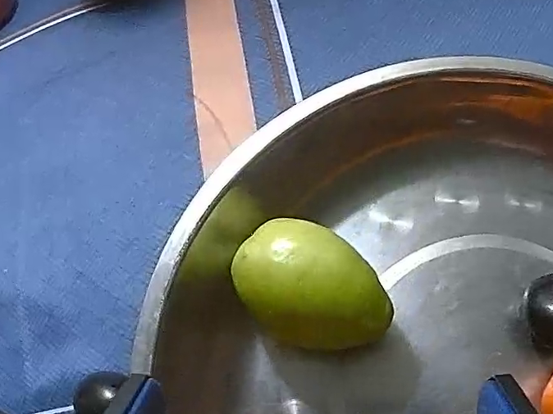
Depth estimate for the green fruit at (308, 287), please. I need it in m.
0.154 m.
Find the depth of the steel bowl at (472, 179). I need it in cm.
I'd estimate 19.4 cm.
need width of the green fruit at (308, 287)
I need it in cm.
Maybe 5.2 cm.
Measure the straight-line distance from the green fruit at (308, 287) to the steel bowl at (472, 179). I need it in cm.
Close to 8.5 cm.
